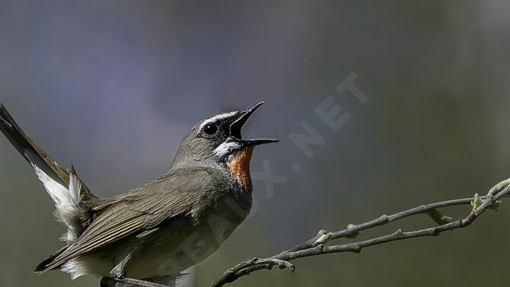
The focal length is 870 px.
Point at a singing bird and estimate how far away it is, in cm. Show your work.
Position in the image: (150, 207)
Edges: (63, 223), (250, 186)
Span in pixels = √((250 - 63)² + (223 - 186)²) = 191 px
Real span ≈ 6.6 cm
Distance = focal length · real span / span in pixels = 870 · 6.6 / 191 = 30.1 cm
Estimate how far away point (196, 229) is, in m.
0.295
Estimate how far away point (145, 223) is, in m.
0.298
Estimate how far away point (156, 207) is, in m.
0.302
